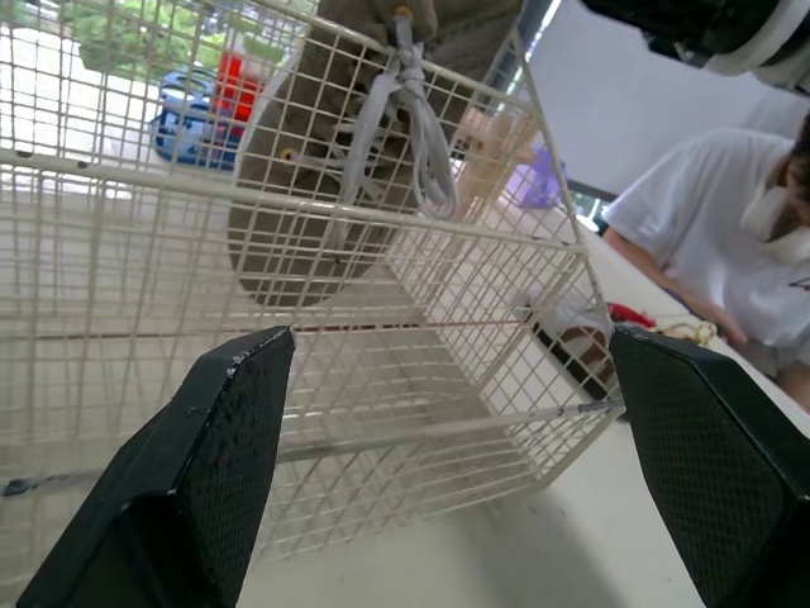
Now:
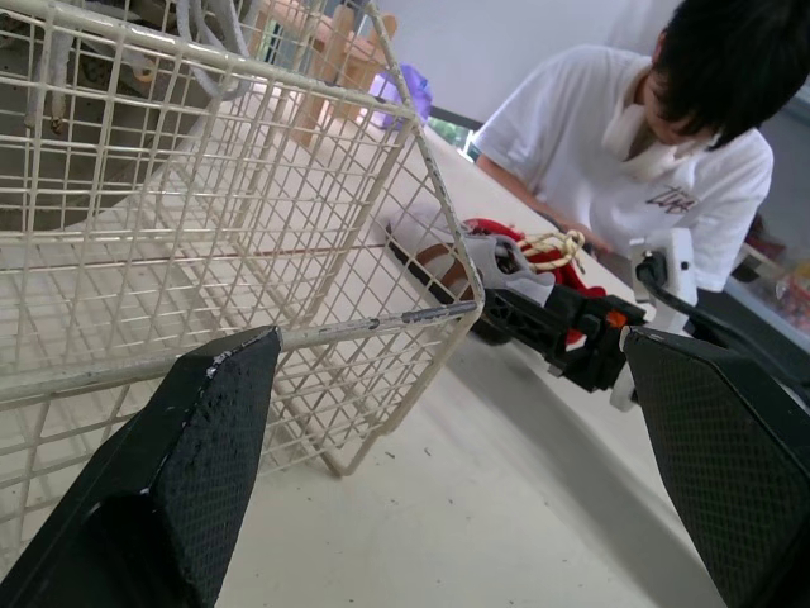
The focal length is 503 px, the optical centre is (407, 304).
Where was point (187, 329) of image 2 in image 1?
[388, 386]
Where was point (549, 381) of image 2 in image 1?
hidden
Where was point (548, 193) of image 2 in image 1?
[679, 269]
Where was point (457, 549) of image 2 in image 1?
[592, 598]
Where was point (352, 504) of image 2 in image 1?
[508, 543]
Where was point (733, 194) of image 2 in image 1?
out of view
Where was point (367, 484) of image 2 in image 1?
[519, 529]
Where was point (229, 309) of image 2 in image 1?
[413, 372]
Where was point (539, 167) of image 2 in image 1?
[671, 244]
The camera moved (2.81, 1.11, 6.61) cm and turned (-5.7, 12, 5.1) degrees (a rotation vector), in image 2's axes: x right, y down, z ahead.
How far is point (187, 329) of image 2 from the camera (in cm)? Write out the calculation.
Match in image 1: (388, 386)
Lens distortion: small
Corrected for the turn = (388, 386) rotated by (5.7, -12, -5.1) degrees = (286, 343)
Disparity in x = 286 − 187 = 99 px
Pixels from centre = 286 − 407 = -121 px
Depth = (focal length × move right − pixels from centre × move ahead) / disparity = (503 × 2.81 − (-121) × 6.61) / 99 = (1413.43 − (-799.81)) / 99 = 2213.24 / 99 = 22.4 cm
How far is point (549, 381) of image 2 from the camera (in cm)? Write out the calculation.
Match in image 1: hidden, so can't triangulate
Depth by eye ≈ 36.3 cm
